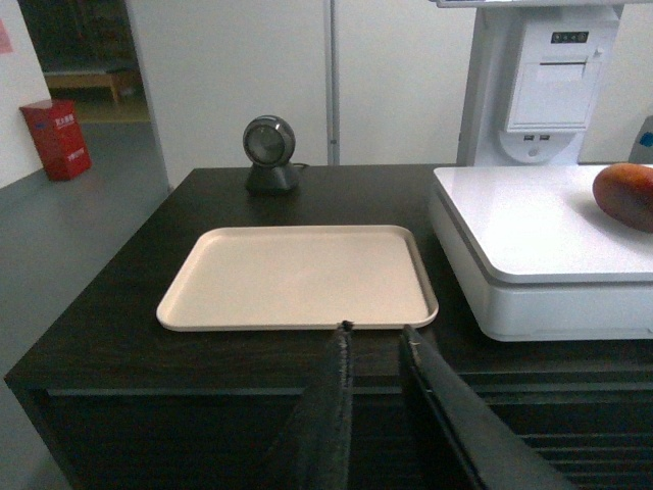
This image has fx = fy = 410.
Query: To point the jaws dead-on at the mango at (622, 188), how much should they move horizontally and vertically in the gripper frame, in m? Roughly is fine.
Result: right by 0.28 m; down by 0.08 m
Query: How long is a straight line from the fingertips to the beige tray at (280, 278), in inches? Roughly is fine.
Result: 16 in
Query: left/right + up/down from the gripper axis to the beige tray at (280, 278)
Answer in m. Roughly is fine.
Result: left by 0.08 m; down by 0.21 m
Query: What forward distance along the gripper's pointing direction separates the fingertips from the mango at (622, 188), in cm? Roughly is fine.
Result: 31 cm
